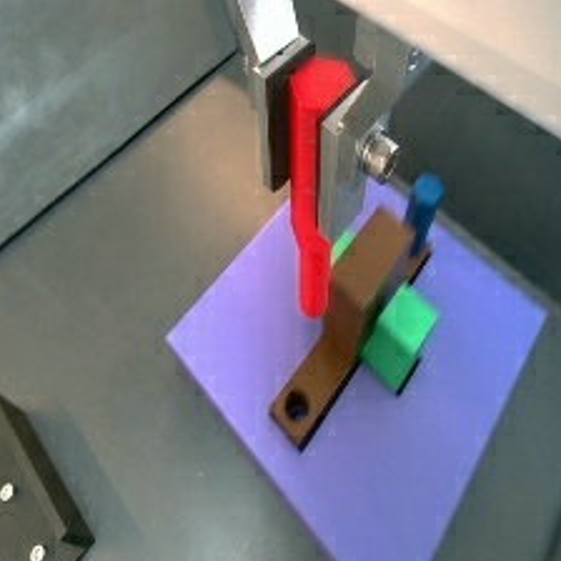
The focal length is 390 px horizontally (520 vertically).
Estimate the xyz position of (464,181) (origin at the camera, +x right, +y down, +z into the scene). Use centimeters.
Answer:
(19.6, -7.9, 41.0)

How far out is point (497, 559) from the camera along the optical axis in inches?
11.90

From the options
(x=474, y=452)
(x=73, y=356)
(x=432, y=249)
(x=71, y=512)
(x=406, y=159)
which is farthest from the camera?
(x=406, y=159)

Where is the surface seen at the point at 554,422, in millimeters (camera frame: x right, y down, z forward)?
(247, 96, 344)

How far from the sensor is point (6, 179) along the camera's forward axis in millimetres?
432

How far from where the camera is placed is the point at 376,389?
0.999 feet

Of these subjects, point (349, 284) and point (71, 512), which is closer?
point (349, 284)

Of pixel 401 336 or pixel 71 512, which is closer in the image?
pixel 401 336

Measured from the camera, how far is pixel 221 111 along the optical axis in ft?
1.696

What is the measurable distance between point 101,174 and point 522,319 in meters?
0.466

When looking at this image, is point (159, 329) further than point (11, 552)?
Yes

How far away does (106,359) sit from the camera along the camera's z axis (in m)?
0.379

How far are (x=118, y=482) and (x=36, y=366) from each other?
12.6 centimetres

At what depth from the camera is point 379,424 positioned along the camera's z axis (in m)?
0.293

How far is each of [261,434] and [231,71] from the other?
406mm

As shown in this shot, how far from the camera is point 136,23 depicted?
49.4 cm

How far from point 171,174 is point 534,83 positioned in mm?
454

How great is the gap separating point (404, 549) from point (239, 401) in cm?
13.9

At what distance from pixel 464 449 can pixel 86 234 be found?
409 mm

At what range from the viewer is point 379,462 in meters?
0.283

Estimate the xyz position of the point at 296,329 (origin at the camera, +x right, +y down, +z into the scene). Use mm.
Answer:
(14, 31, 327)

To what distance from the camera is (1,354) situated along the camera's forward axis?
38.4 centimetres

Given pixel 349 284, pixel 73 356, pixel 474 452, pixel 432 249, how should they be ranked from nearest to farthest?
pixel 349 284 → pixel 474 452 → pixel 432 249 → pixel 73 356
